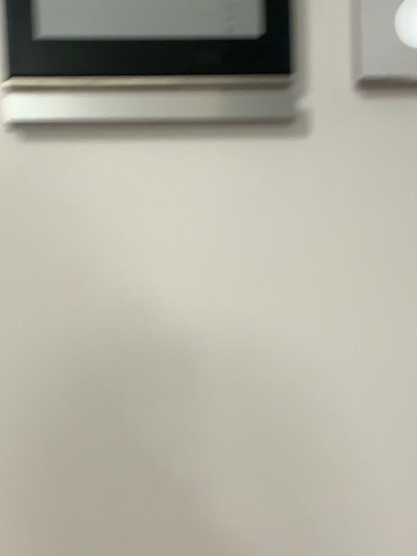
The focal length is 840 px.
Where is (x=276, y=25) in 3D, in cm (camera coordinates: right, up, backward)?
(5, 19, -62)

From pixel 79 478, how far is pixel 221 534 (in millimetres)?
116

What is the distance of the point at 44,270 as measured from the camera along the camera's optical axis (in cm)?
60

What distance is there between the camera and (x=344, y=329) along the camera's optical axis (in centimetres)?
65

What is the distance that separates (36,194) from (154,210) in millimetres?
87

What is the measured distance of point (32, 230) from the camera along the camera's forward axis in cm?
60

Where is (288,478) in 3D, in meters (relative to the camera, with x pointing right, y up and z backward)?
(0.06, -0.15, -0.65)

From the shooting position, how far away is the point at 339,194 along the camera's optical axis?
2.12 feet

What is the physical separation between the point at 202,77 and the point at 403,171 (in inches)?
6.7

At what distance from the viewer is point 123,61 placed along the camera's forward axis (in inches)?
23.4

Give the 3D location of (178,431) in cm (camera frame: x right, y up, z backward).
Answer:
(-2, -11, -63)

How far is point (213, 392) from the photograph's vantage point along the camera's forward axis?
635 millimetres

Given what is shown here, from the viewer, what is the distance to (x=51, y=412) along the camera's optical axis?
0.61 metres

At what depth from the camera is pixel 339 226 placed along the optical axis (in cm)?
65

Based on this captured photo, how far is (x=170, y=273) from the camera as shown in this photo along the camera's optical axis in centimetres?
62
